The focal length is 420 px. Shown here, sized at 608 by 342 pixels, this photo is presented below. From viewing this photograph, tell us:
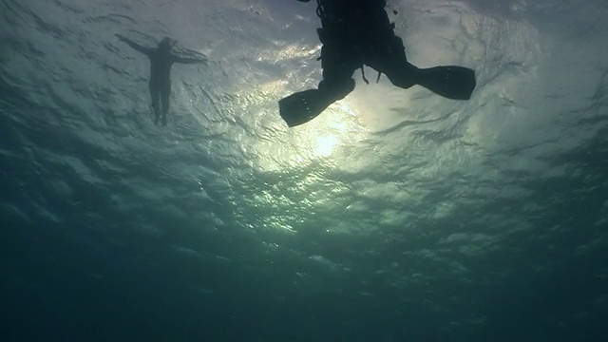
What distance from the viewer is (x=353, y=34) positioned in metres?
4.60

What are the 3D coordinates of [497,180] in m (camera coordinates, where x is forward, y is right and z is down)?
(14.26, 6.61, 0.34)

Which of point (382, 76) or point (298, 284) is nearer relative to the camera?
point (382, 76)

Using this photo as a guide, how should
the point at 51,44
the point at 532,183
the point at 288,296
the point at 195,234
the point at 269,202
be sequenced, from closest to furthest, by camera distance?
the point at 51,44 < the point at 532,183 < the point at 269,202 < the point at 195,234 < the point at 288,296

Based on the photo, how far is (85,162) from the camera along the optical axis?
17.3m

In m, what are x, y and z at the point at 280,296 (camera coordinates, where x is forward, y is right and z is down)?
(26.56, -1.48, 8.01)

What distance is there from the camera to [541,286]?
20.7m

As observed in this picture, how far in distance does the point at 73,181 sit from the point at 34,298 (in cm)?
2171

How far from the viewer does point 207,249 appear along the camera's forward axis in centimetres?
2259

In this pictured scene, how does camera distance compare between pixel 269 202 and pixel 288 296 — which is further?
pixel 288 296

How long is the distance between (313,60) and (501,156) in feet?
22.7

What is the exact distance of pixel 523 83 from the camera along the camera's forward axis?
10.7 m

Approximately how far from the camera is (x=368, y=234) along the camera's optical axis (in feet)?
60.8

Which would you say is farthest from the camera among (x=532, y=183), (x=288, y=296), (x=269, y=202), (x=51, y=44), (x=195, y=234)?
(x=288, y=296)

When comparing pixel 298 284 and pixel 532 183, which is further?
pixel 298 284

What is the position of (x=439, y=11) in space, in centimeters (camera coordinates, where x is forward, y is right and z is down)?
(905, 293, -345)

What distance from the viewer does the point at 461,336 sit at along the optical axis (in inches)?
1073

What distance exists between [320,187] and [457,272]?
926cm

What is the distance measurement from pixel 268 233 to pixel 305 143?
7764 millimetres

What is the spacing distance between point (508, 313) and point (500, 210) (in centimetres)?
1104

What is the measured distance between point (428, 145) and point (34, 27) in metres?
11.8

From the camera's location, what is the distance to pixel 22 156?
58.8 feet

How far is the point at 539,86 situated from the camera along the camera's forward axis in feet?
35.3
